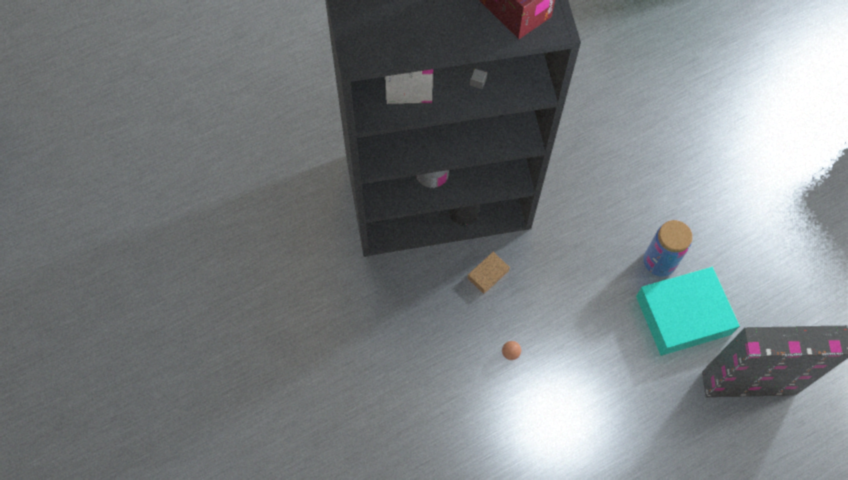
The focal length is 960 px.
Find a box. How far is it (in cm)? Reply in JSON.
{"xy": [488, 272], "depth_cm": 201.0}
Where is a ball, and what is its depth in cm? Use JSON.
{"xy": [511, 350], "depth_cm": 192.6}
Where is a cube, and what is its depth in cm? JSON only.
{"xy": [478, 78], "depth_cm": 160.2}
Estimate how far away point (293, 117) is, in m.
2.188
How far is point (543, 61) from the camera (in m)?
1.643
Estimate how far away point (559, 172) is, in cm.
213.6
